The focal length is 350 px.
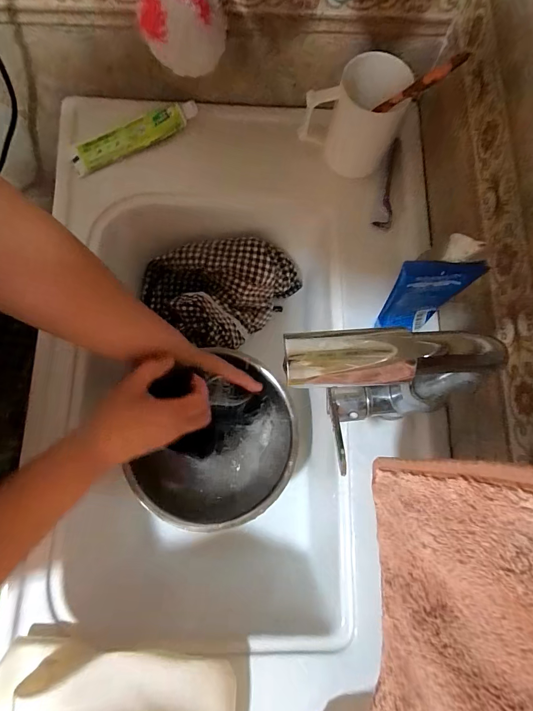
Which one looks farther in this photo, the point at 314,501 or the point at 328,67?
the point at 314,501

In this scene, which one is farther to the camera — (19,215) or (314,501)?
(314,501)

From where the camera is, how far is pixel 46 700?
0.295 meters

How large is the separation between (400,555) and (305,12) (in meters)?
0.530

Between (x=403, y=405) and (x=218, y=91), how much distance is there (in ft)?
1.508

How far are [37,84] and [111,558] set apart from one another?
2.078 feet

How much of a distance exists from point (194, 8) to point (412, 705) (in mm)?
570

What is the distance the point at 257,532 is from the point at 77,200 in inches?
20.40

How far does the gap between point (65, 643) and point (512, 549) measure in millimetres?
413

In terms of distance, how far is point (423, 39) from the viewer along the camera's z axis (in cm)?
40.3

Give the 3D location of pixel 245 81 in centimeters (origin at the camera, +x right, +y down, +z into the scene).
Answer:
(-2.7, -35.0, 45.1)

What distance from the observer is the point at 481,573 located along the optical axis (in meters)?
0.159

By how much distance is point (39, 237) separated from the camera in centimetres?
27.9

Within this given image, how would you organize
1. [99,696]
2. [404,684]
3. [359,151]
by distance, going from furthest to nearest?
[359,151] → [99,696] → [404,684]

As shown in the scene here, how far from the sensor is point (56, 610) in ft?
1.192

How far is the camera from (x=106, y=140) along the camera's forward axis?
0.453 m

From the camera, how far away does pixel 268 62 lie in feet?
1.410

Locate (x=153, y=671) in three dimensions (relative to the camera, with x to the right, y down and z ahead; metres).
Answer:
(-0.100, 0.282, 0.315)

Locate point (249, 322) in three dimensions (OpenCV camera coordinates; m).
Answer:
(-0.026, -0.050, 0.533)

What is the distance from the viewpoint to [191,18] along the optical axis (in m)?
0.317

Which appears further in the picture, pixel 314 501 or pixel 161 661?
pixel 314 501

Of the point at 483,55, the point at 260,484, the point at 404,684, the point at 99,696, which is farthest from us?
the point at 260,484

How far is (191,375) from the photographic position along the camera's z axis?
39.3cm
